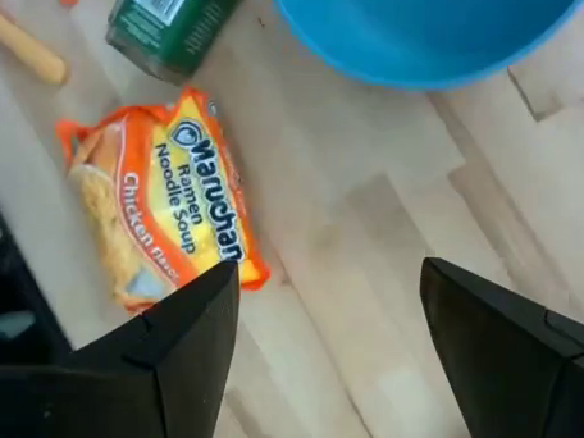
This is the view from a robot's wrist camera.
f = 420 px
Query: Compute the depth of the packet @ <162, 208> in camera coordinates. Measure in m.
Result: 0.256
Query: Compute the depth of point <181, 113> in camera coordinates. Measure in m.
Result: 0.257
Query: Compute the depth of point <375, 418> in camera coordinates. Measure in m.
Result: 0.276
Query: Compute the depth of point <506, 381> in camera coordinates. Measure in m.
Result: 0.072
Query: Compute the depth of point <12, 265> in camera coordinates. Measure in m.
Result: 0.333
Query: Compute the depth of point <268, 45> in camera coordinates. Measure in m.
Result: 0.267
